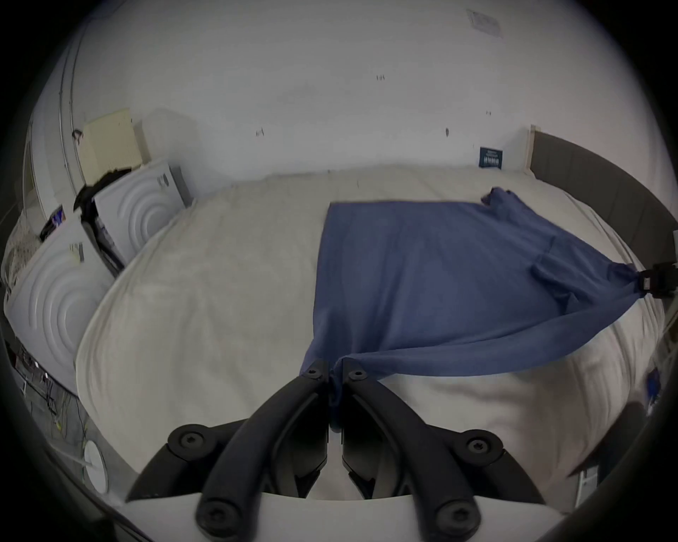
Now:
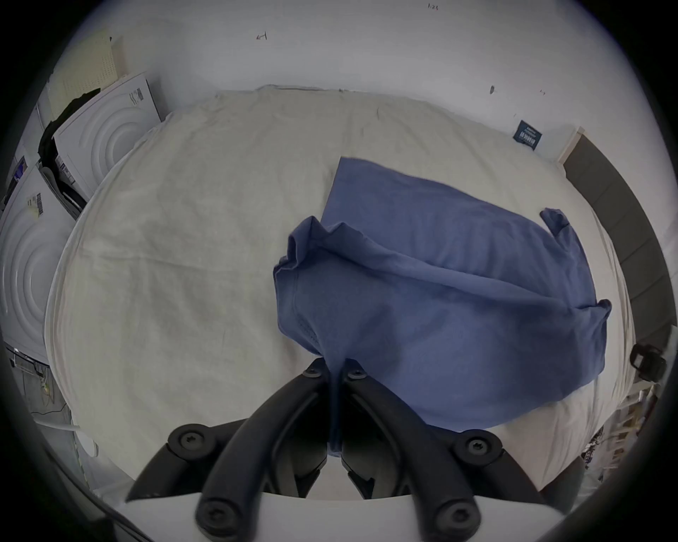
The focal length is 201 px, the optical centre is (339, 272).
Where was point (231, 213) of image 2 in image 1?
[263, 259]
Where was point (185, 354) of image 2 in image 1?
[232, 338]
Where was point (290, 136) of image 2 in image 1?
[295, 211]
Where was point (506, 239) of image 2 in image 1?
[456, 237]
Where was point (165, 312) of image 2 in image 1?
[218, 317]
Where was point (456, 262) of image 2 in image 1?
[412, 259]
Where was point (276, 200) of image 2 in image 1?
[292, 249]
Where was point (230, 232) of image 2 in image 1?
[264, 269]
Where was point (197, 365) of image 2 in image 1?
[240, 343]
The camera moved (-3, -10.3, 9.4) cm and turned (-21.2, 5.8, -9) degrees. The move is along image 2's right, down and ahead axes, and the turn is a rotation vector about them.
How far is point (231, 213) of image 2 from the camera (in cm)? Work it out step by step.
Match in image 1: (263, 259)
Lens distortion: too large to triangulate
Depth by eye ~ 21.6 cm
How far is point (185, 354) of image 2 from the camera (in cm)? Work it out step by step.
Match in image 1: (232, 338)
Lens distortion: too large to triangulate
Depth by eye ~ 14.4 cm
